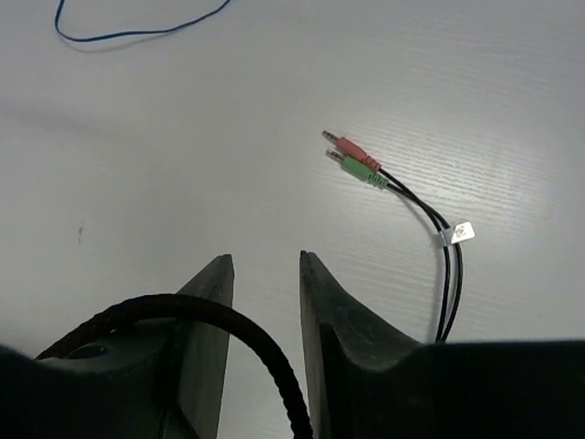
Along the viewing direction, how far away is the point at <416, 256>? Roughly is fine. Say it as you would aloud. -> Thirty-one centimetres
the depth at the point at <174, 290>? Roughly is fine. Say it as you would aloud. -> Thirty-two centimetres
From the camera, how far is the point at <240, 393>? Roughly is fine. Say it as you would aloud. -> Thirty-one centimetres
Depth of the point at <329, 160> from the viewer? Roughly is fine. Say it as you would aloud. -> Thirty-two centimetres
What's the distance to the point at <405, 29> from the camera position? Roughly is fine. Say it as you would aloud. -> Thirty-three centimetres
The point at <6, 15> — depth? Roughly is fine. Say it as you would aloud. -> Thirty-five centimetres
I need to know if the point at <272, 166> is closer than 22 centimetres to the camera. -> No
